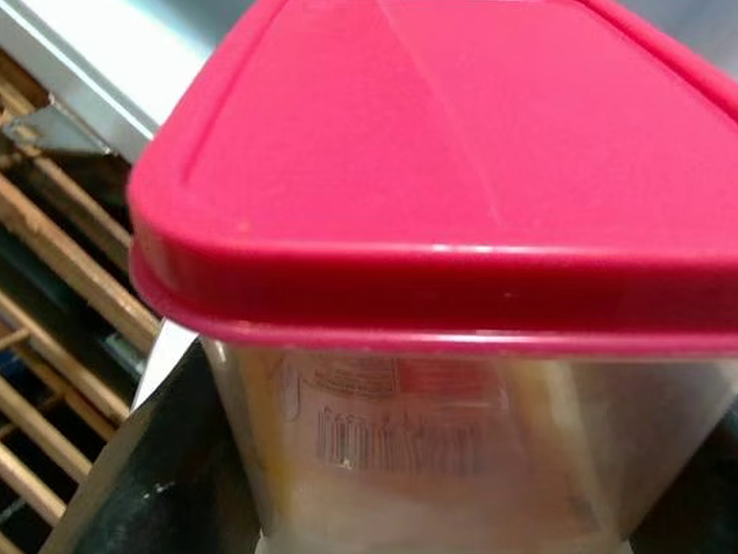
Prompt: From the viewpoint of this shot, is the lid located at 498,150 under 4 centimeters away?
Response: Nope.

